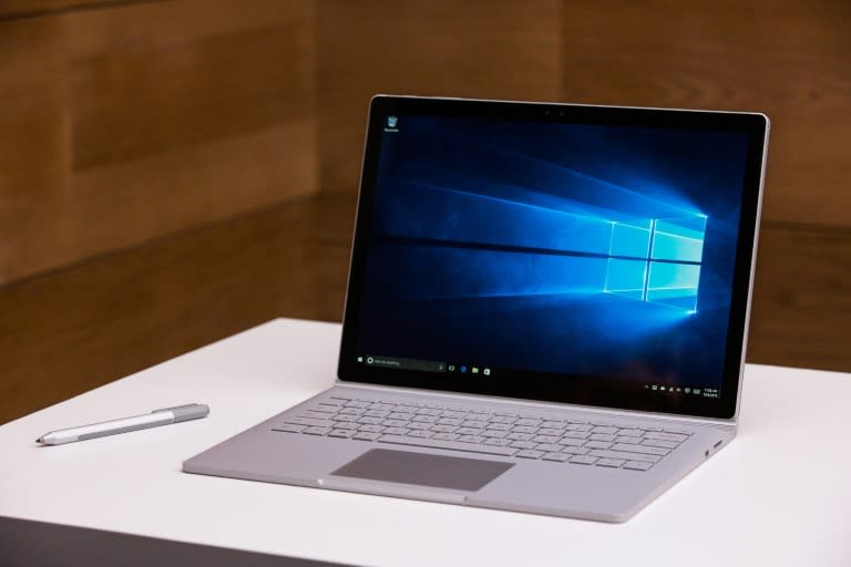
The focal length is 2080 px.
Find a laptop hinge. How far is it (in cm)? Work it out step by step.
Pixel: (540, 405)
Endpoints: (337, 382), (736, 425)
Span in the image = sqrt((736 - 337)^2 + (425 - 382)^2) = 401 px
True span: about 29.3 cm
Distance from the camera = focal length * true span / span in the image = 2080 * 29.3 / 401 = 152.0 cm
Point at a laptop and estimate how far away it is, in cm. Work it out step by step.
Pixel: (533, 308)
Endpoints: (192, 472), (768, 126)
Span in the image = sqrt((768 - 192)^2 + (472 - 126)^2) = 672 px
True span: about 48.9 cm
Distance from the camera = focal length * true span / span in the image = 2080 * 48.9 / 672 = 151.4 cm
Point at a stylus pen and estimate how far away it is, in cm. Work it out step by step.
Pixel: (126, 423)
Endpoints: (36, 441), (208, 408)
Span in the image = sqrt((208 - 36)^2 + (441 - 408)^2) = 175 px
True span: about 12.6 cm
Distance from the camera = focal length * true span / span in the image = 2080 * 12.6 / 175 = 149.8 cm
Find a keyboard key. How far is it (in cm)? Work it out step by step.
Pixel: (448, 445)
Endpoints: (378, 437), (515, 452)
Span in the image = sqrt((515 - 378)^2 + (452 - 437)^2) = 138 px
True span: about 9.5 cm
Distance from the camera = focal length * true span / span in the image = 2080 * 9.5 / 138 = 143.2 cm
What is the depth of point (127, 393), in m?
1.590
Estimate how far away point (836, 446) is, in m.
1.451
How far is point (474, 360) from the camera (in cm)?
154.2
